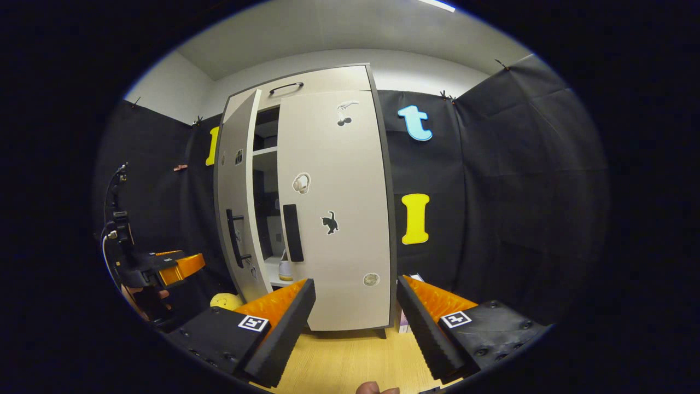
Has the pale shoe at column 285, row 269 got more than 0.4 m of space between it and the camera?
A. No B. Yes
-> B
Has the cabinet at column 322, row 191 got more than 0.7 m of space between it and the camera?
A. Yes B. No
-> B
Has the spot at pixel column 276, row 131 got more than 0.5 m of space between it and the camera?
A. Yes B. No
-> A
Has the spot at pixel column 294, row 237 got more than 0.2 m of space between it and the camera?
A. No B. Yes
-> B
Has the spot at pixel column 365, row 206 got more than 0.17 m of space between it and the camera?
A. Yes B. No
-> A
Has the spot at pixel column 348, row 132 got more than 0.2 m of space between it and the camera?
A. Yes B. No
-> A
